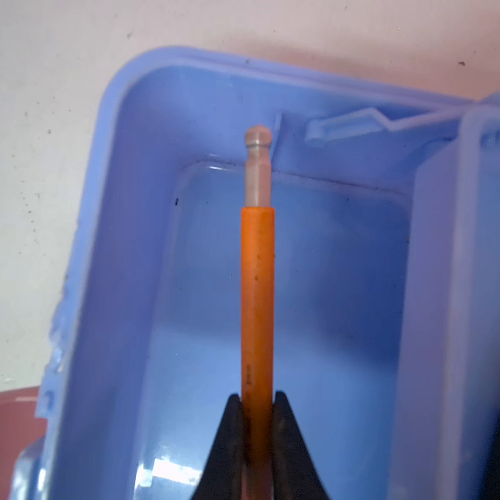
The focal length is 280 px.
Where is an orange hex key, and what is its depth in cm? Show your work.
Location: (257, 281)
Endpoints: (241, 312), (273, 312)
Span in the image = 273 - 241 = 32 px
Real span ≈ 1.0 cm
Depth = focal length × real span / span in the image = 280 × 1.0 / 32 = 8.8 cm
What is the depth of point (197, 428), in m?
0.147
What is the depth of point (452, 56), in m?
0.171
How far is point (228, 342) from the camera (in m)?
0.151
